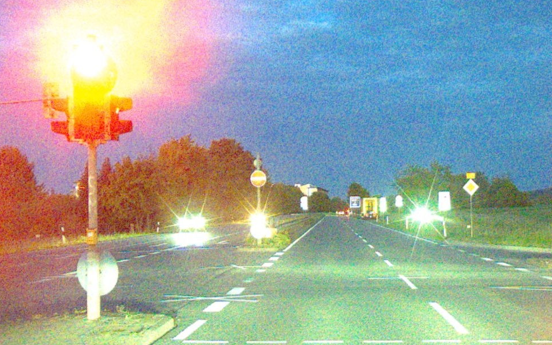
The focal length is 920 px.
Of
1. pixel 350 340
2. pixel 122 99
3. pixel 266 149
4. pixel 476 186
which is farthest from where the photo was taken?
pixel 476 186

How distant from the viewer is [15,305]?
53.4ft

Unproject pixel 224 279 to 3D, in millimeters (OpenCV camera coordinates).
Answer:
(-1167, 2343, 21168)

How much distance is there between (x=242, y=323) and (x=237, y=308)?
1.98 m

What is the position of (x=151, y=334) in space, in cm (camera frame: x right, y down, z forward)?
(-146, 182, 1092)

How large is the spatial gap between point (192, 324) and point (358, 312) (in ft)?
9.19

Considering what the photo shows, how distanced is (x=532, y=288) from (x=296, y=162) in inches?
749

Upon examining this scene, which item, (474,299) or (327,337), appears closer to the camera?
(327,337)

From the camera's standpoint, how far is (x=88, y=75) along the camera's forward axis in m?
11.7

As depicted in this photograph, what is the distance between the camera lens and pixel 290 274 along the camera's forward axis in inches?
904

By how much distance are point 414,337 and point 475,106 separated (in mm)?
36334

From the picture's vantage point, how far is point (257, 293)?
57.5 ft

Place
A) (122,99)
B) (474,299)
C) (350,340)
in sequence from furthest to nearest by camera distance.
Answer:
(474,299), (122,99), (350,340)

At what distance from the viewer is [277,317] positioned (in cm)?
1359

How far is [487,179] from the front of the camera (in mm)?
46203

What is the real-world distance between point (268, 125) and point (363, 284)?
17.4 metres

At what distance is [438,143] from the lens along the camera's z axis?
153 ft

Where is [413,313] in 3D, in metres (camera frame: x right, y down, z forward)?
(2.09, 2.05, 13.86)

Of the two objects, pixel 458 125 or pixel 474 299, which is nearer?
pixel 474 299

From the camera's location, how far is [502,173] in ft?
152

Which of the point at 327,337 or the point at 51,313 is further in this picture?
the point at 51,313

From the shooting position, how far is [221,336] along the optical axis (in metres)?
11.4

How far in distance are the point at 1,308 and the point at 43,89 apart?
23.0 m
